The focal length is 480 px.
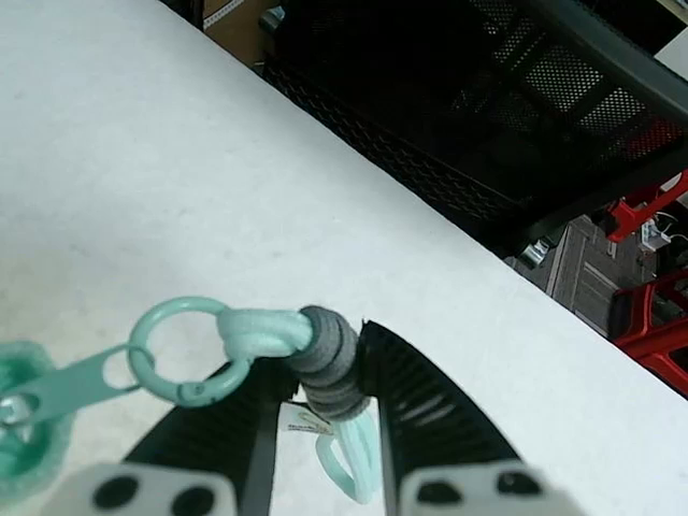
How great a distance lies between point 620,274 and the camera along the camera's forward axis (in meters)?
1.649

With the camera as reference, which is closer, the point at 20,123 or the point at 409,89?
the point at 20,123

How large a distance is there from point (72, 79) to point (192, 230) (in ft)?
0.483

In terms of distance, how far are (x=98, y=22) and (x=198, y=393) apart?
1.321 ft

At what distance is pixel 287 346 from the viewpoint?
0.373 ft

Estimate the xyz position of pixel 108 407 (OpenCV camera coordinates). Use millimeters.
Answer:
(-137, 83, 270)

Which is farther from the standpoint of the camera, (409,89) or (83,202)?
(409,89)

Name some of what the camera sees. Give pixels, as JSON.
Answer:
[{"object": "black mesh barrier", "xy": [505, 118]}]

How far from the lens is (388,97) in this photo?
54.5cm

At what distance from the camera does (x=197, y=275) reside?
32.7cm

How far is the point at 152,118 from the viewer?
369 mm

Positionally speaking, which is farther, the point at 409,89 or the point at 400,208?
the point at 409,89

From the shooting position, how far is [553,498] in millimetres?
75

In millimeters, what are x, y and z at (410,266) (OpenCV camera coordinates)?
(46, 6, 406)

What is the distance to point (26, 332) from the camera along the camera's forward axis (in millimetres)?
271

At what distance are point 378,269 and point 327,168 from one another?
10.1 centimetres

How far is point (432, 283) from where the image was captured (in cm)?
40.8

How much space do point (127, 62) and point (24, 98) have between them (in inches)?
3.22
